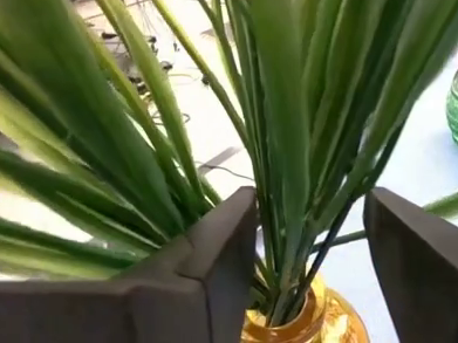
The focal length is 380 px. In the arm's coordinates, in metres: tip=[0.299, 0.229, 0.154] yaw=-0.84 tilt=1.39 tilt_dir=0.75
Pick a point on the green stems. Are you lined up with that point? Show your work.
Green stems: pixel (280, 132)
Spot straight below the gripper: (312, 202)
Gap right in the picture ≈ -0.006 m
Gap up in the picture ≈ -0.007 m, after correcting for the viewing angle (in raw pixels, the point is above the landing spot)
Picture right, in the arm's axes = (cos(yaw), sin(yaw)) = (cos(-0.84), sin(-0.84)) = (0.667, -0.745)
Picture up, in the arm's axes = (-sin(yaw), cos(yaw)) = (0.745, 0.667)
Move = gap right * picture right + gap up * picture up = -0.006 * (0.667, -0.745) + (-0.007) * (0.745, 0.667) = (-0.009, 0.000) m
Target = tip + move = (0.299, 0.229) + (-0.009, 0.000) = (0.290, 0.229) m
Distance to move = sqrt((-0.009)^2 + 0.000^2) = 0.009 m
Lined up (within 0.02 m)? 0.009 < 0.02, so yes
